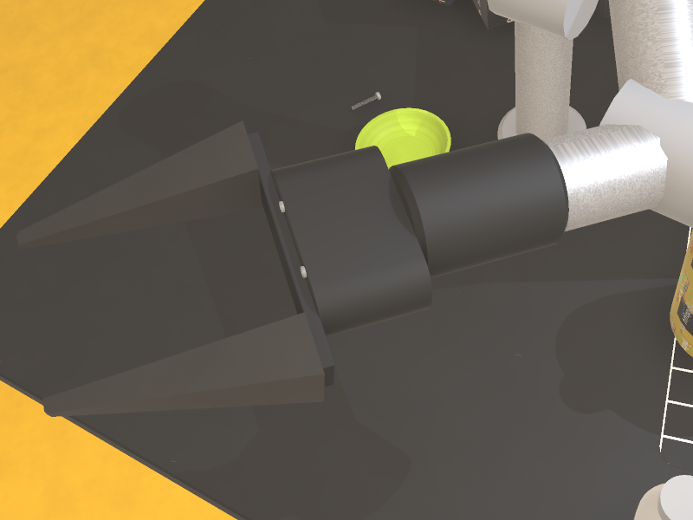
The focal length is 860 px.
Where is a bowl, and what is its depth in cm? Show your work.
Location: (405, 135)
Opposite edges: (355, 149), (444, 124)
Size in pixels = √((444 − 355)² + (149 − 124)²) = 92 px
True size ≈ 8.6 cm
Depth = focal length × true size ÷ size in pixels = 860 × 8.6 ÷ 92 = 80.4 cm
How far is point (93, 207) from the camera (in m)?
0.39
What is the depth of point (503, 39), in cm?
87.4
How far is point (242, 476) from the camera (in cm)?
66.1
